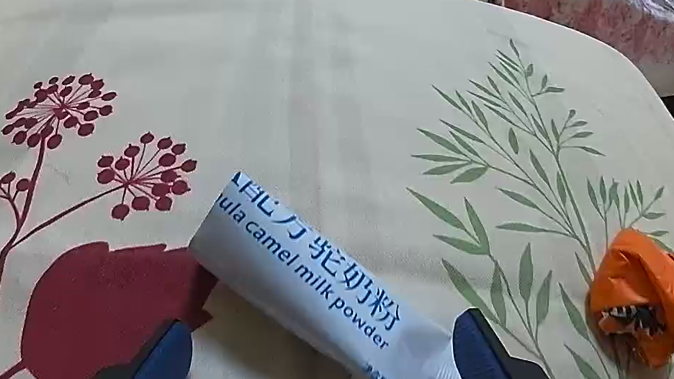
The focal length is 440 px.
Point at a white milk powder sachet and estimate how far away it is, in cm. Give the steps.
Position in the image: (322, 293)
Edge pixels: (307, 343), (369, 272)
Apparent size = √((369 − 307)² + (343 − 272)²) = 94 px
True size ≈ 2.6 cm
Depth = focal length × true size / apparent size = 440 × 2.6 / 94 = 12.2 cm
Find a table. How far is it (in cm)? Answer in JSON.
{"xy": [243, 48], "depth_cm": 22.2}
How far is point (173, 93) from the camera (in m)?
0.194
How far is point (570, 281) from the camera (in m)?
0.162
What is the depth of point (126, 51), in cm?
20.9
